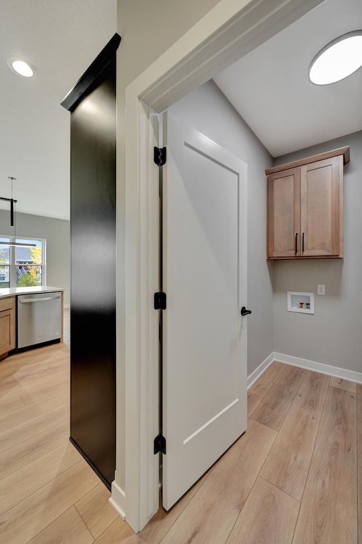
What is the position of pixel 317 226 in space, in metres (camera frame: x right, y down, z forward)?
(1.47, -0.50, 2.39)

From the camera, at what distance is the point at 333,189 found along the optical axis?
2.28 m

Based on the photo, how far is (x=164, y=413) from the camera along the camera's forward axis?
3.69ft

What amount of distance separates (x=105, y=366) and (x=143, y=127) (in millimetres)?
1272

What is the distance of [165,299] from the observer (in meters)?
1.10

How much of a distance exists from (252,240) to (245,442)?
1739 millimetres

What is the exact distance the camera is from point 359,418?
6.10 ft

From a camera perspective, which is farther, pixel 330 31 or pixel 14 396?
pixel 14 396

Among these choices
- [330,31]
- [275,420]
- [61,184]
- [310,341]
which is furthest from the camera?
[61,184]

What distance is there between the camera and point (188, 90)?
960 mm

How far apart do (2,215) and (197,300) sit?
21.4ft

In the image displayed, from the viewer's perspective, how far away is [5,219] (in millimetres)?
5590

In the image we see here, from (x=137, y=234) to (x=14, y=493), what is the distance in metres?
1.64

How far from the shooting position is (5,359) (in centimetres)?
306

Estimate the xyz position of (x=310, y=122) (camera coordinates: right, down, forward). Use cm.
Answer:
(129, -150, 218)

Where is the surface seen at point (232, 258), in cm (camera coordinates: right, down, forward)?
(36, -10, 157)

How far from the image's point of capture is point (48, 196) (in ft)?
14.9

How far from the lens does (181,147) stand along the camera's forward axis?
1.13m

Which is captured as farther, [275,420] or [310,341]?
[310,341]

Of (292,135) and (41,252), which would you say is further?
(41,252)

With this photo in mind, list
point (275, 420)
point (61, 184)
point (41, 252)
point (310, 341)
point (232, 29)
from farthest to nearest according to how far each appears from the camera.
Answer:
point (41, 252) → point (61, 184) → point (310, 341) → point (275, 420) → point (232, 29)

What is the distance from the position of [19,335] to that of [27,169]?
2.47 meters

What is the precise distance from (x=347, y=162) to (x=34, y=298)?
4.44 meters
